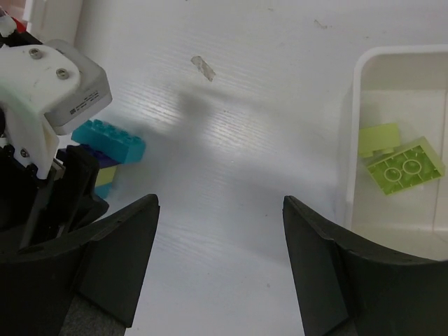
Q: Which direction, left or right, in the image should the teal-and-purple plastic brick at (122, 146) be carried to place it onto the green brick at (416, 164)?
A: right
Q: Trading the positions of the teal-and-purple plastic brick at (122, 146) and the green brick at (416, 164), which of them, the green brick at (416, 164) or the teal-and-purple plastic brick at (122, 146), moves to the left?
A: the green brick
